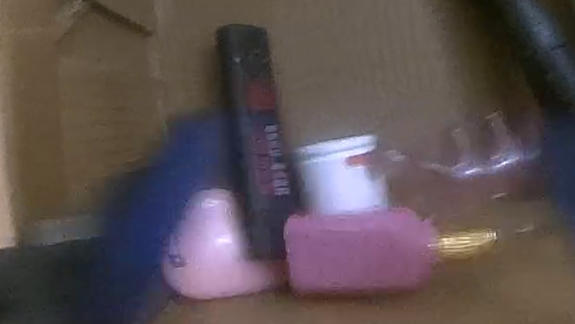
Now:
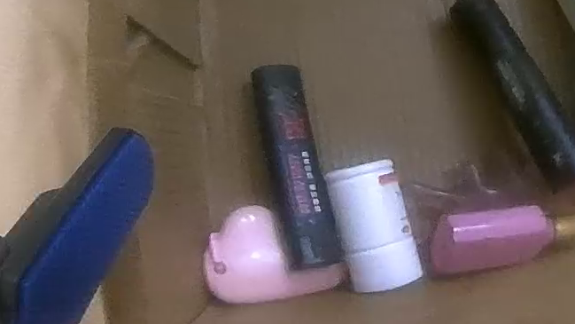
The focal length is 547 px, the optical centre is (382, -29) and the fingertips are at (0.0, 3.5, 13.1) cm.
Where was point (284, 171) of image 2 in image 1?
[246, 148]
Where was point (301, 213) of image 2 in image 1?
[263, 196]
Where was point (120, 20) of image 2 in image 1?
out of view
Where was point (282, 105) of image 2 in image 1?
[245, 71]
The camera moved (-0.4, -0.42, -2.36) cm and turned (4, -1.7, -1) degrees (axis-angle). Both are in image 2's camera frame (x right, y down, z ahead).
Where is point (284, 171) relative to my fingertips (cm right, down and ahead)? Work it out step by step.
Same point in image 1: (246, 148)
Lens distortion: large, but it mostly cancels out here
With the camera's turn undone = (246, 148) rotated by (-4, 1.7, 1) degrees = (256, 187)
Parallax in x = 256 - 284 = -28 px
Pixels from centre = 256 - 382 = -126 px
Depth = (focal length · move right - pixels from centre · move ahead) / parallax = (547 · (-0.4) - (-126) · (-2.36)) / (-28) = (-218.8 - 297.36) / (-28) = -516.16 / (-28) = 18.4 cm
Right of the camera ≈ -3.5 cm
Down from the camera ≈ 7.1 cm
From the fingertips = (right, down, depth) - fingertips = (-3.5, 7.1, 18.4) - (0.0, 3.5, 13.1) = (-3.5, 3.6, 5.3) cm
Would closing now pinch that exact spot? no
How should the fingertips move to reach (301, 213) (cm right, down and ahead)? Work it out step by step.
Same point in image 1: (263, 196)
Lens distortion: too large to triangulate
Depth by eye ≈ 17.8 cm
Right of the camera ≈ -2.8 cm
Down from the camera ≈ 8.5 cm
From the fingertips = (right, down, depth) - fingertips = (-2.8, 8.5, 17.8) - (0.0, 3.5, 13.1) = (-2.8, 5.0, 4.7) cm
Would closing now pinch that exact spot? no
